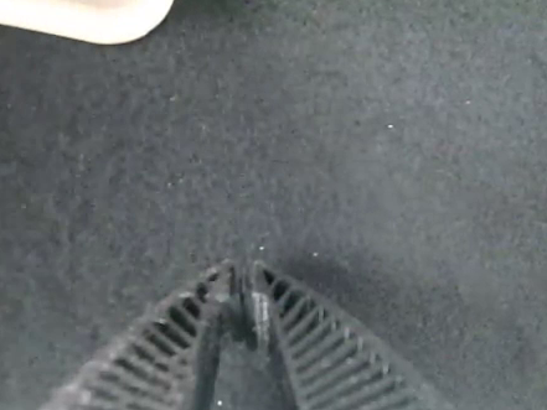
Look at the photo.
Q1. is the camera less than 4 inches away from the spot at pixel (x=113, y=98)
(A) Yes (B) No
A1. (B)

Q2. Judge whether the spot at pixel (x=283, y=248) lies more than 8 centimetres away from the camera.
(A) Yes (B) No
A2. (A)

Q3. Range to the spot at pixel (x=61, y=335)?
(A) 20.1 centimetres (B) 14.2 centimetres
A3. (B)

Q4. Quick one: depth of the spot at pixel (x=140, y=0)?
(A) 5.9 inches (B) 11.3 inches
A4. (A)

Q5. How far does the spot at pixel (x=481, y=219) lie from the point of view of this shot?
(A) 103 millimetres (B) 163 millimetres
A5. (B)

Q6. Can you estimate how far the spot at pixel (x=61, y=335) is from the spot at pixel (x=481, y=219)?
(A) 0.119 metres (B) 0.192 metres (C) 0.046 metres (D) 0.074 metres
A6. (A)

